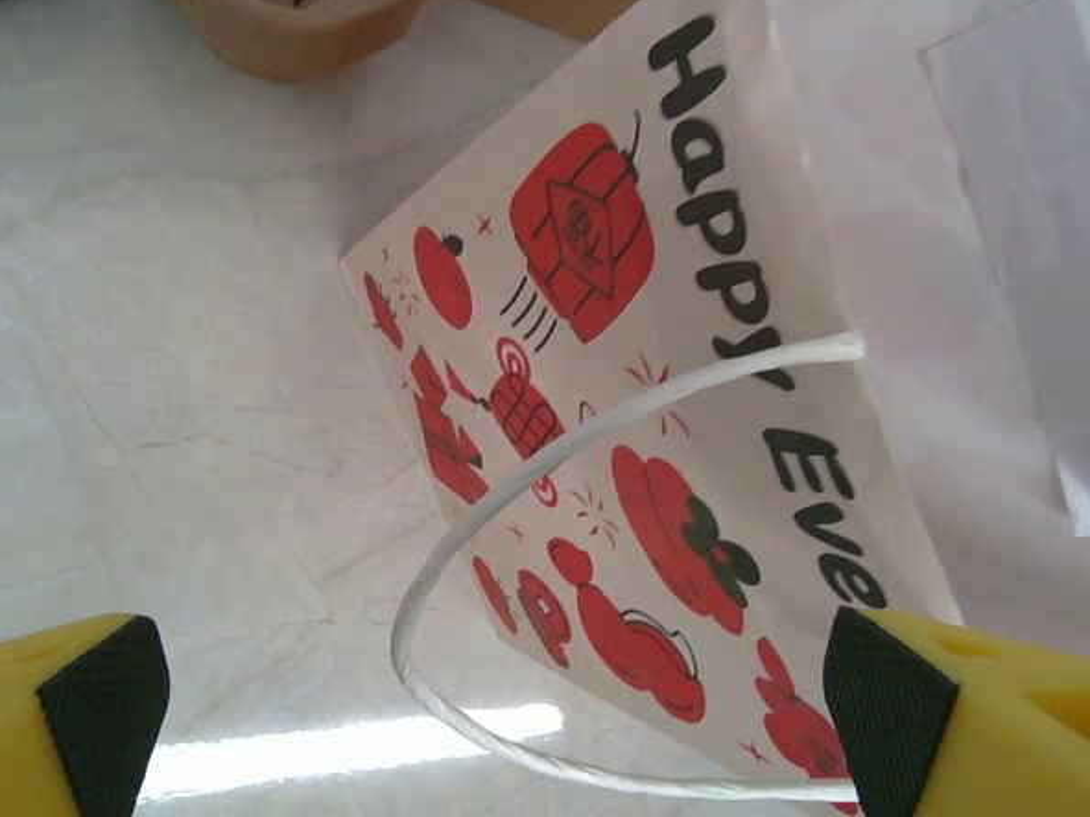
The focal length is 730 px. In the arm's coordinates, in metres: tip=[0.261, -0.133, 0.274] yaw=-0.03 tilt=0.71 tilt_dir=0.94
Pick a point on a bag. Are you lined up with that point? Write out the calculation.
Bag: at (624, 236)
Spot straight below the gripper: (239, 516)
Offset right in the picture ~ 0.054 m
Offset up in the picture ~ 0.074 m
Picture right, in the arm's axes = (cos(yaw), sin(yaw)) = (cos(-0.03), sin(-0.03)) = (1.000, -0.030)
Picture up, in the arm's axes = (-sin(yaw), cos(yaw)) = (0.030, 1.000)
Move = offset right * picture right + offset up * picture up = 0.054 * (1.000, -0.030) + 0.074 * (0.030, 1.000) = (0.056, 0.072) m
Target = tip + move = (0.261, -0.133) + (0.056, 0.072) = (0.317, -0.061) m
Distance to move = sqrt(0.056**2 + 0.072**2) = 0.091 m
Lined up (within 0.02 m)? 0.091 >= 0.02, so no
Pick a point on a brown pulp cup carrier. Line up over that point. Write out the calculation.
Brown pulp cup carrier: at (355, 4)
Spot straight below the gripper: (239, 516)
Offset right in the picture ~ 0.024 m
Offset up in the picture ~ 0.194 m
Picture right, in the arm's axes = (cos(yaw), sin(yaw)) = (cos(-0.03), sin(-0.03)) = (1.000, -0.030)
Picture up, in the arm's axes = (-sin(yaw), cos(yaw)) = (0.030, 1.000)
Move = offset right * picture right + offset up * picture up = 0.024 * (1.000, -0.030) + 0.194 * (0.030, 1.000) = (0.030, 0.193) m
Target = tip + move = (0.261, -0.133) + (0.030, 0.193) = (0.291, 0.060) m
Distance to move = sqrt(0.030**2 + 0.193**2) = 0.195 m
Lined up already (within 0.02 m)? 0.195 >= 0.02, so no
